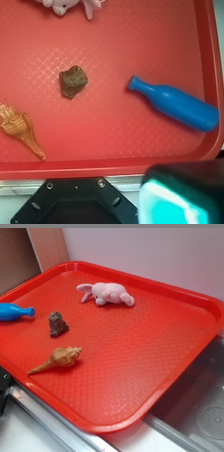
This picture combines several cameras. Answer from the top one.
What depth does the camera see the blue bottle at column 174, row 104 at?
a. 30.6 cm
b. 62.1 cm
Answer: a
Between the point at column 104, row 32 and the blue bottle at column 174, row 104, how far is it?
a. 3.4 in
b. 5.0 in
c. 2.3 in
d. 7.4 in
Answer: b
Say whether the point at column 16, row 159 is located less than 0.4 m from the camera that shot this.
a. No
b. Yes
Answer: b
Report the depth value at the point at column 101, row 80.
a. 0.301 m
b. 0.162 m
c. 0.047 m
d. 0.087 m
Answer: a
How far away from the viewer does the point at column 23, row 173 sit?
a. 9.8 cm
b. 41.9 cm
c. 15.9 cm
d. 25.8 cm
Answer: d
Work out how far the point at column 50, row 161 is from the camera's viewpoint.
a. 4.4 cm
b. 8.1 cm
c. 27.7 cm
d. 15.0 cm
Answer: c
